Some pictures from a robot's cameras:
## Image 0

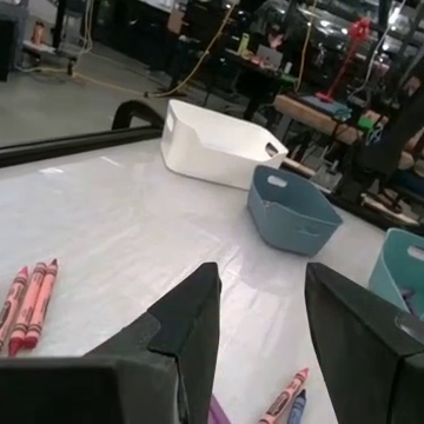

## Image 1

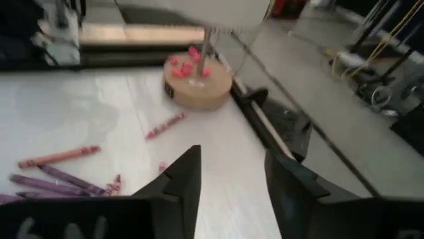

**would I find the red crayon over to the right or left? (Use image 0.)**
left

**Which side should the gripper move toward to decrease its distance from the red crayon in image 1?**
left

